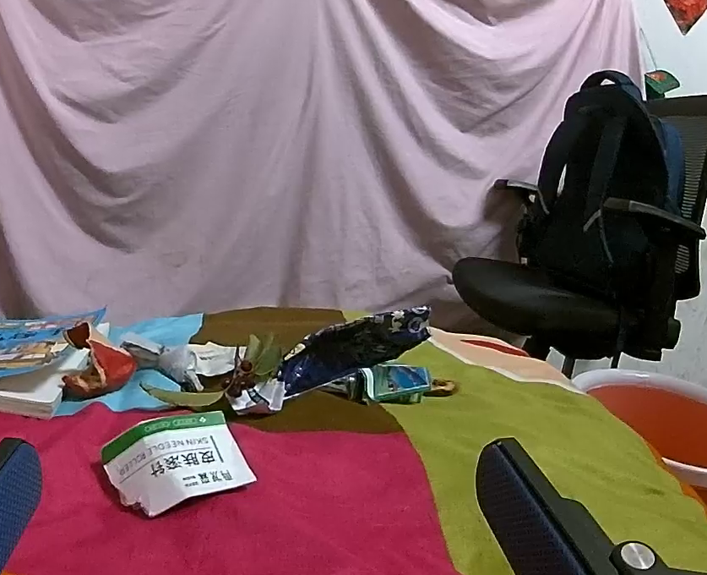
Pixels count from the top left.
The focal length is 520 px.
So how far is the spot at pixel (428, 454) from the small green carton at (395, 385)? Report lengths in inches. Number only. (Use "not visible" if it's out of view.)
3.7

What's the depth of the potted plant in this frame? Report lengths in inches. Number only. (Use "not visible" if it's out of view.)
not visible

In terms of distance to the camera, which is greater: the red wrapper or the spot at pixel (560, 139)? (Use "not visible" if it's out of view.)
spot at pixel (560, 139)

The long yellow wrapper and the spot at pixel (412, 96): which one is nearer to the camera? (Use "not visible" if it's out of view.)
not visible

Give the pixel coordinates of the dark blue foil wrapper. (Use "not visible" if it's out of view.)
(353, 347)

